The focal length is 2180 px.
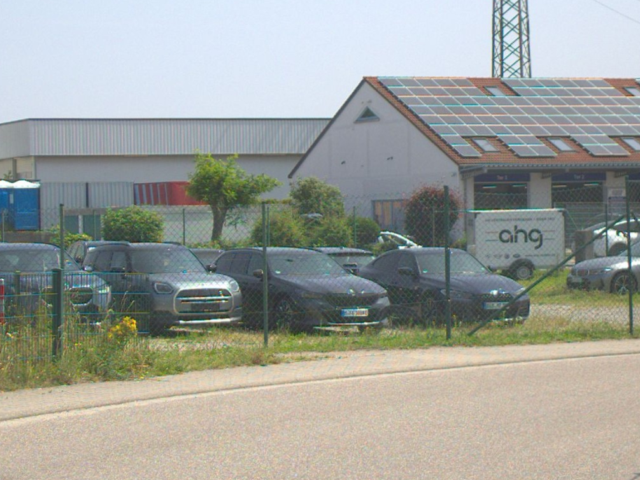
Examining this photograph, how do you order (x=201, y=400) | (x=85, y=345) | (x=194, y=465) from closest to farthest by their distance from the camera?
(x=194, y=465)
(x=201, y=400)
(x=85, y=345)

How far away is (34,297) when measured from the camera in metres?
21.8

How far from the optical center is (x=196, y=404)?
760 inches

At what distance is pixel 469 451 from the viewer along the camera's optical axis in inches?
625

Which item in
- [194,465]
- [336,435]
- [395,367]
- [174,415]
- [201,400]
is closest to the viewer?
[194,465]

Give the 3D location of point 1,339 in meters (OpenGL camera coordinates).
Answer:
(-2.96, -0.92, -20.14)

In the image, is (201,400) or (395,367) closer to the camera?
(201,400)

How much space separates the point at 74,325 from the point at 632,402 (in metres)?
5.33

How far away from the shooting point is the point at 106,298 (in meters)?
21.8

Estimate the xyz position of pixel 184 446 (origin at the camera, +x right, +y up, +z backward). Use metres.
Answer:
(-0.98, -1.50, -15.85)

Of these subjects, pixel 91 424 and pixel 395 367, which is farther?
pixel 395 367

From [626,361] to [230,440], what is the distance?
382 inches

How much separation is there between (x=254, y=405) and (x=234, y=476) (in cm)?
534

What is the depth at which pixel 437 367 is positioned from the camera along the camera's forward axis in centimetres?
2367

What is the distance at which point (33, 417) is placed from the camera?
1766cm

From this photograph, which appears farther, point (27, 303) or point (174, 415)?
point (27, 303)

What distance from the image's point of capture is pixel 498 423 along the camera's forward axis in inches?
715

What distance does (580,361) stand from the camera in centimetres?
2508

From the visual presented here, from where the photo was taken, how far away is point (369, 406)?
1936cm

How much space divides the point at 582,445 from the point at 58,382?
5.90 m

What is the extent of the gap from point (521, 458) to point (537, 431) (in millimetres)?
2239

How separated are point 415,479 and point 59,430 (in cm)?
383

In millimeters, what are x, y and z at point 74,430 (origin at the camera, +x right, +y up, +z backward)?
(-1911, -1473, -16902)
